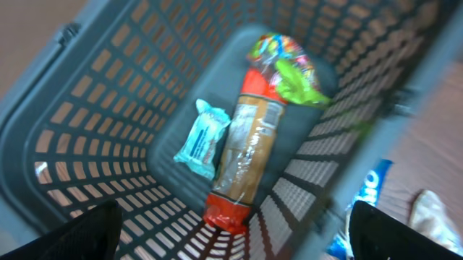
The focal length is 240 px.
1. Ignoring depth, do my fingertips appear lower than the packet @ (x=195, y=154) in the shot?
Yes.
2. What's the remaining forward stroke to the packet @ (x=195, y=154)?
26.9 cm more.
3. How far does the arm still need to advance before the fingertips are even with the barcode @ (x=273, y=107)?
Around 31.0 cm forward.
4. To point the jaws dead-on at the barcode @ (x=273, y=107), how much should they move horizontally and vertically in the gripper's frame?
The gripper should go 7.1 cm right and 7.1 cm down.
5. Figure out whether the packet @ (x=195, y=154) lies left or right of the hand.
Left!
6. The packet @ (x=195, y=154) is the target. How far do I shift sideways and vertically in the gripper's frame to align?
The sideways and vertical offset from the gripper's axis to the packet @ (x=195, y=154) is 6.2 cm left and 14.0 cm down.
